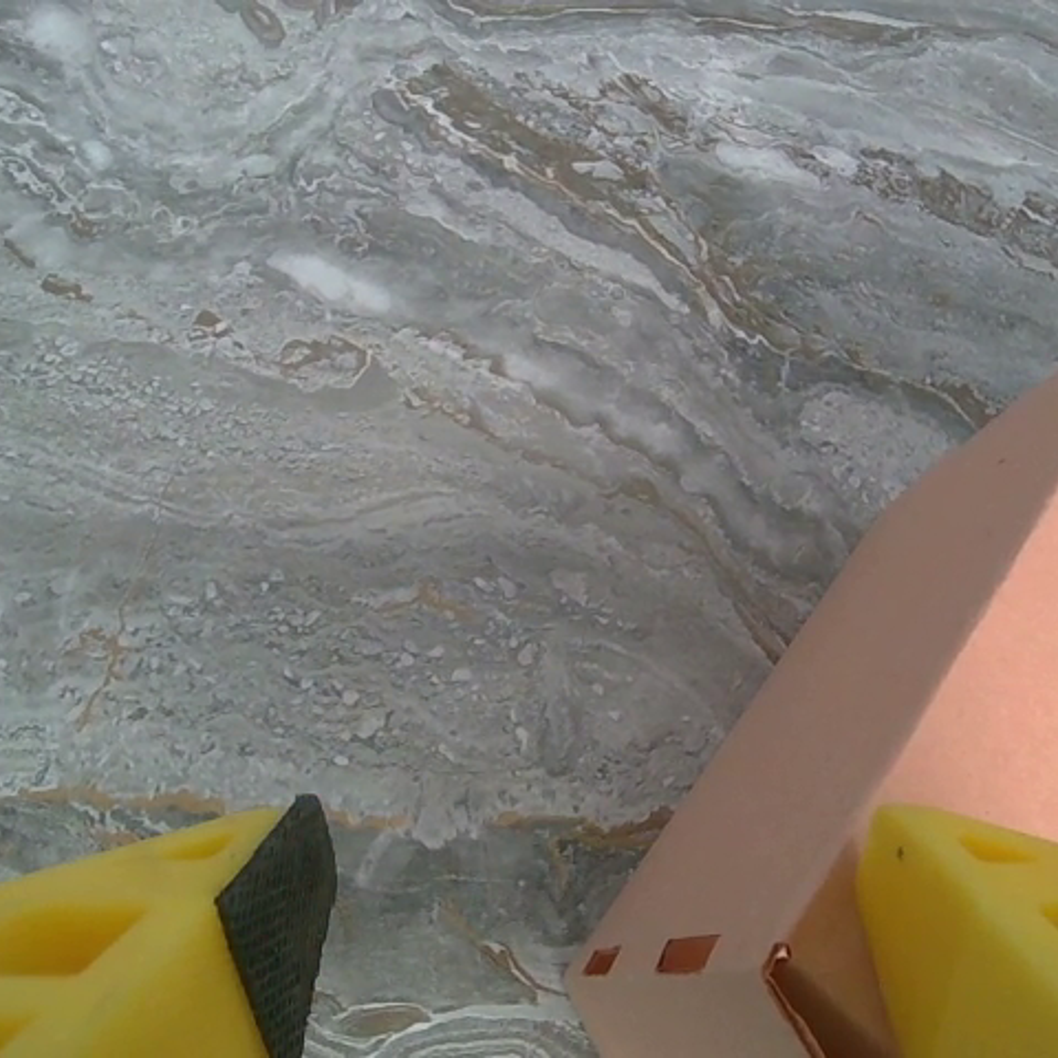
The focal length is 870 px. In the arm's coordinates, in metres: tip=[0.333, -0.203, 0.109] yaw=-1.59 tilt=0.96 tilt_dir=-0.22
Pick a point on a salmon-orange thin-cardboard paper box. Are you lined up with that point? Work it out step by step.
Salmon-orange thin-cardboard paper box: pixel (1037, 655)
Spot straight below the gripper: (464, 913)
Error right in the picture ≈ 0.060 m
Error up in the picture ≈ 0.026 m
Picture right, in the arm's axes = (cos(yaw), sin(yaw)) = (cos(-1.59), sin(-1.59)) = (-0.019, -1.000)
Picture up, in the arm's axes = (-sin(yaw), cos(yaw)) = (1.000, -0.019)
Move = error right × picture right + error up × picture up = 0.060 × (-0.019, -1.000) + 0.026 × (1.000, -0.019) = (0.025, -0.060) m
Target = tip + move = (0.333, -0.203) + (0.025, -0.060) = (0.358, -0.263) m
Distance to move = √(0.025² + (-0.060)²) = 0.065 m
Lined up (within 0.02 m)? 0.065 ≥ 0.02, so no
